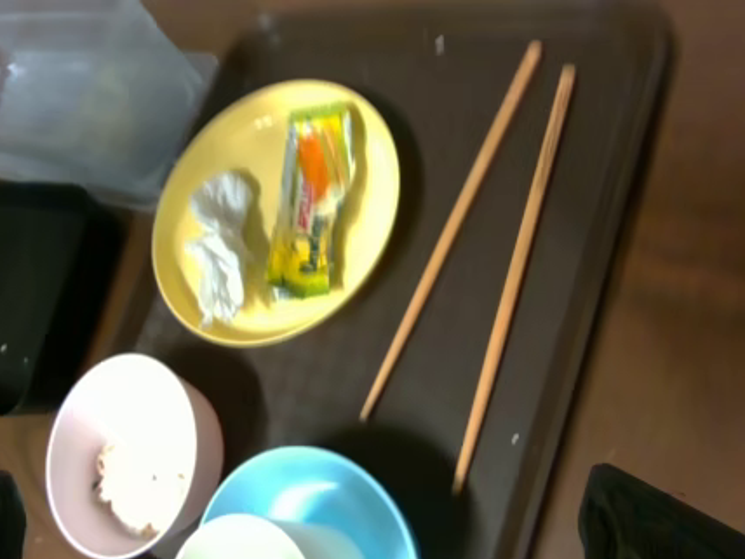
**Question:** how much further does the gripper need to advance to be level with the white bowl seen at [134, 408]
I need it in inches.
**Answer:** approx. 9.6 inches

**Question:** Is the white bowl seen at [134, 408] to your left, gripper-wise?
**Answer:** yes

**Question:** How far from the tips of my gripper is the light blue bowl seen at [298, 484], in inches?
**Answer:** approx. 8.5 inches

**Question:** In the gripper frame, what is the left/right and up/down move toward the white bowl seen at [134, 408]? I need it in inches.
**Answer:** left: 4.2 inches, down: 5.7 inches

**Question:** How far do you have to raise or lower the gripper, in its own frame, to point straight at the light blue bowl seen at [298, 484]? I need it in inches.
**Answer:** down: 5.5 inches

